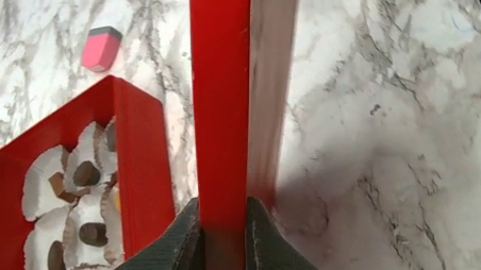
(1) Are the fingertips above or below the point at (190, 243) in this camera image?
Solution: above
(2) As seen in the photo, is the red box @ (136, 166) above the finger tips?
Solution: yes
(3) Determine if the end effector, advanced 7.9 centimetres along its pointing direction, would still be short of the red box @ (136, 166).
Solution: yes
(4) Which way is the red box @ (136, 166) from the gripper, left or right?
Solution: left
